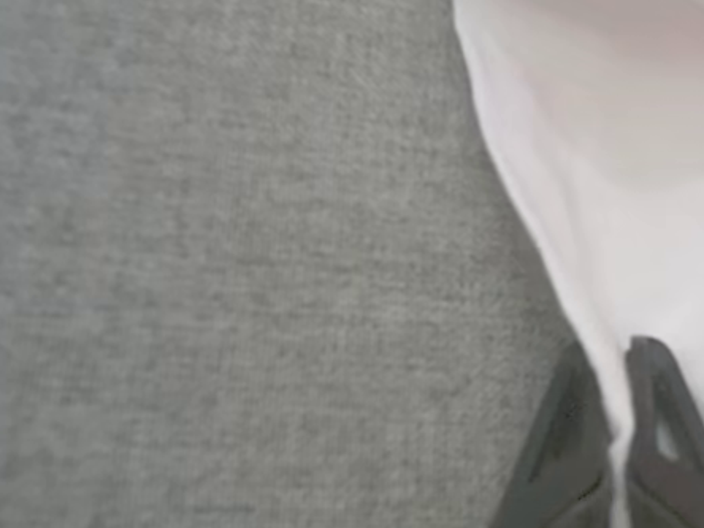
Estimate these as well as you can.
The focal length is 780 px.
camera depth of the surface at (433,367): 9.6cm.
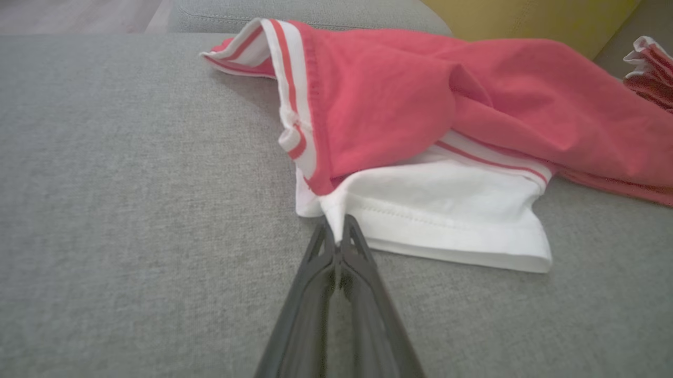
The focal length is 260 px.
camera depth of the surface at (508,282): 11.2cm.
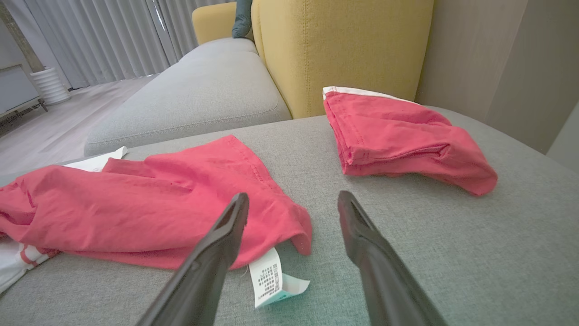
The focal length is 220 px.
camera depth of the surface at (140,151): 36.8cm.
